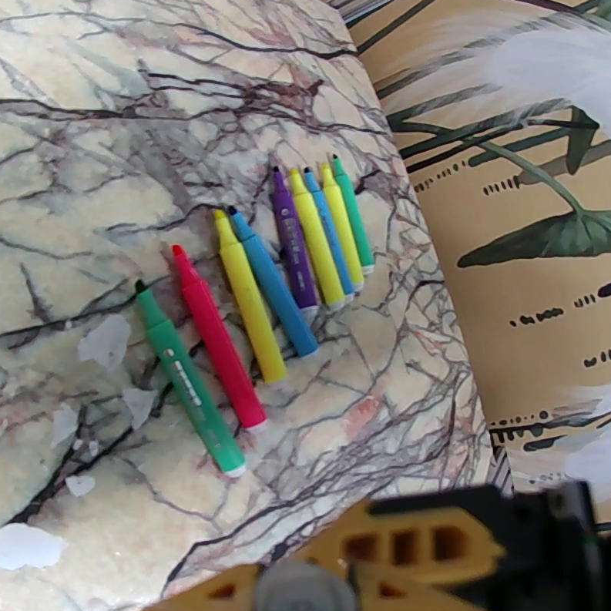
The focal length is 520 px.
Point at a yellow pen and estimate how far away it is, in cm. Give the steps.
Position in the image: (256, 321)
Edges: (217, 209), (277, 381)
Span in pixels = √((277 - 217)² + (381 - 209)²) = 182 px
Real span ≈ 11.9 cm
Distance from the camera = focal length · real span / span in pixels = 520 · 11.9 / 182 = 34.0 cm
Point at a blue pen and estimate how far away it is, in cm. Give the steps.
Position in the image: (270, 280)
Edges: (230, 208), (310, 353)
Span in pixels = √((310 - 230)² + (353 - 208)²) = 166 px
Real span ≈ 11.6 cm
Distance from the camera = focal length · real span / span in pixels = 520 · 11.6 / 166 = 36.3 cm
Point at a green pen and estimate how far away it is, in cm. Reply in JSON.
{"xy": [341, 179], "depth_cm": 47.1}
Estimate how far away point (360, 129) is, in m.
0.571
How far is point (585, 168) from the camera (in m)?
0.587
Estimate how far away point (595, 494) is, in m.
0.679
